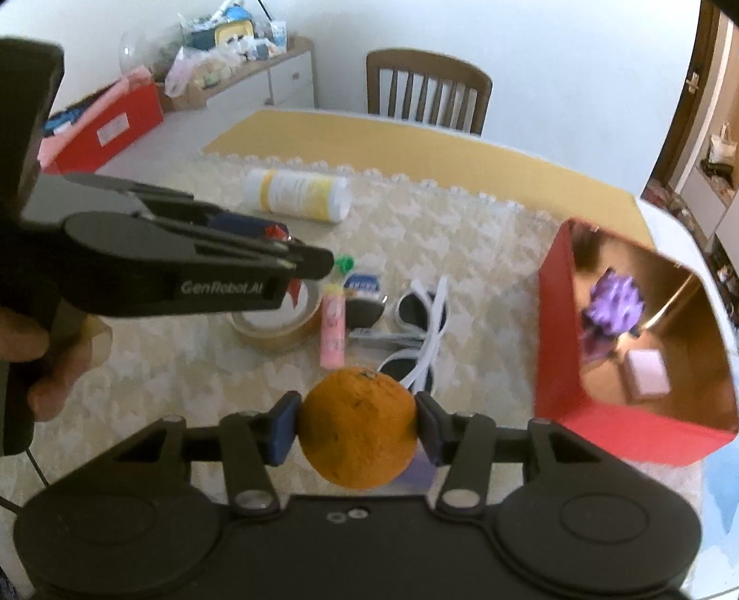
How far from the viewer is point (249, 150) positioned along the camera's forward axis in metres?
0.461

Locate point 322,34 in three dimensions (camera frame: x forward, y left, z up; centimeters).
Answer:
(95.4, 15.3, 93.0)

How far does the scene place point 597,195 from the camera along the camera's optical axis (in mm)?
419

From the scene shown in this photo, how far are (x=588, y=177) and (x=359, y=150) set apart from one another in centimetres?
35.7

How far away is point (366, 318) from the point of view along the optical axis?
0.858 ft

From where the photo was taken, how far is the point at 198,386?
0.230 m

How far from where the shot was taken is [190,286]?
9.6cm

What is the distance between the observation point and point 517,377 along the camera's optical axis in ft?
0.794

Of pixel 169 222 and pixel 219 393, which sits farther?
pixel 219 393

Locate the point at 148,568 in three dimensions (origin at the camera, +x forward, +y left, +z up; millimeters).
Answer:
(31, 31, -38)

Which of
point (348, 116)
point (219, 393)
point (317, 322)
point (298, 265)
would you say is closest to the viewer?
point (298, 265)

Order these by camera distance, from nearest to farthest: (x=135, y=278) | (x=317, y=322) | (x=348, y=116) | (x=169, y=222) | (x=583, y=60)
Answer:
(x=135, y=278) → (x=169, y=222) → (x=317, y=322) → (x=348, y=116) → (x=583, y=60)

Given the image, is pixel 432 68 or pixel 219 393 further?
pixel 432 68

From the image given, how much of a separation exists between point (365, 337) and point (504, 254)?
6.78 inches

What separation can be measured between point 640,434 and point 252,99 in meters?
1.021

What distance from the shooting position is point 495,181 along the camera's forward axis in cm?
41.3

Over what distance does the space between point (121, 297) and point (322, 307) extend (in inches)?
6.95

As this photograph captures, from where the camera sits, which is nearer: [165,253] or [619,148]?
[165,253]

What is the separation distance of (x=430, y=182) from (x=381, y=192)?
0.065 metres

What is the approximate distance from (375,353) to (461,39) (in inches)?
43.54

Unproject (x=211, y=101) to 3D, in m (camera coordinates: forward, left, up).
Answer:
(0.648, 0.355, 0.461)

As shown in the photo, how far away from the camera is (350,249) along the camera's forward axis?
0.324 m

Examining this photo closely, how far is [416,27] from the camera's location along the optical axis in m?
0.870
